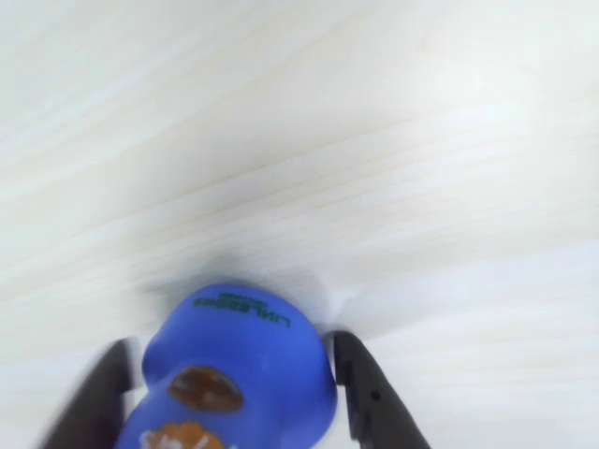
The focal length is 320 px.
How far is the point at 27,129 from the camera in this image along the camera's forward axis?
120 millimetres

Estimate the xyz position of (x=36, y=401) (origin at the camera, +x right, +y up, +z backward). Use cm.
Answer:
(-11.8, -7.8, -16.1)

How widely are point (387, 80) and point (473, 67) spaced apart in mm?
22

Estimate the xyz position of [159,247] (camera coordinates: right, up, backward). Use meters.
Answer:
(-0.043, -0.001, -0.123)

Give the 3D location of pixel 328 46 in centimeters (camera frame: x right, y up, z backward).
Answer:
(1.6, 5.8, -9.4)

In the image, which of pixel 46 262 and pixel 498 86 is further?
pixel 46 262

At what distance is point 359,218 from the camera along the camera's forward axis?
10.5 centimetres

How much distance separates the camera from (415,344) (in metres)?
0.114

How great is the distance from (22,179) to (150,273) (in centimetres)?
6.1

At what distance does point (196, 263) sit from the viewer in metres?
0.122

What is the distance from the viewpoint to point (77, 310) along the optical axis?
0.455ft

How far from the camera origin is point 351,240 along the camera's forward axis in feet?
0.354

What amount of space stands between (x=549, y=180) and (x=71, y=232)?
163mm

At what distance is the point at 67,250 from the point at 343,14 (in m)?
0.128

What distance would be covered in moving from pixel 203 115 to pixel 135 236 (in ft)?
0.170

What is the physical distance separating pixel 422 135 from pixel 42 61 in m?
0.129

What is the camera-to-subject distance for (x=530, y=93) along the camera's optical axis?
0.291 ft

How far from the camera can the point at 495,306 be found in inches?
4.14

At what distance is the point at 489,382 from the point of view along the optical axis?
0.368 ft
